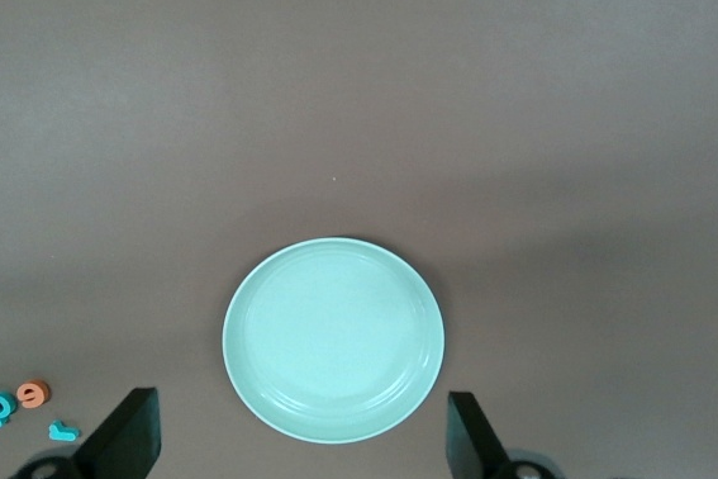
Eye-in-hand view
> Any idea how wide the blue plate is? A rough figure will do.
20 cm
